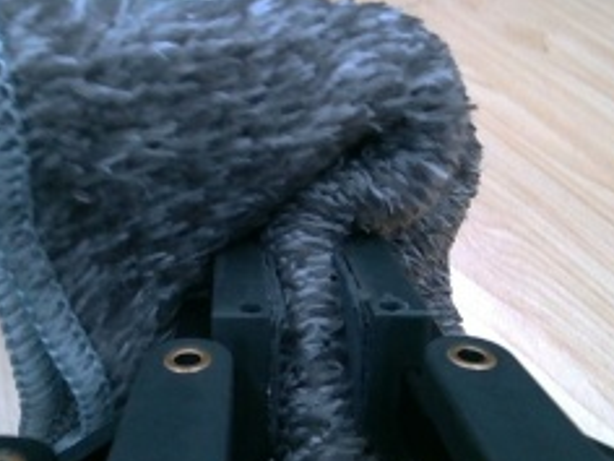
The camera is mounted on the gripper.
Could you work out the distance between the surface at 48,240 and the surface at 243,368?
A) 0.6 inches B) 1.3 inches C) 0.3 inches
B
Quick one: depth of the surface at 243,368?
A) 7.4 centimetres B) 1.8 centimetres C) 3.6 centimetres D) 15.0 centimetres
A
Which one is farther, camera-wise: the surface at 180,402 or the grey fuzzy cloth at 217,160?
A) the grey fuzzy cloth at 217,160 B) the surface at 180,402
A
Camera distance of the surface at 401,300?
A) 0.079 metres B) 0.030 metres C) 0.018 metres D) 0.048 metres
A
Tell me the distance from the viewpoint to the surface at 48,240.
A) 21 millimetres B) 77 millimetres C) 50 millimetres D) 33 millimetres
B
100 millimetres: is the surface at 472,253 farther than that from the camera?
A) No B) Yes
B
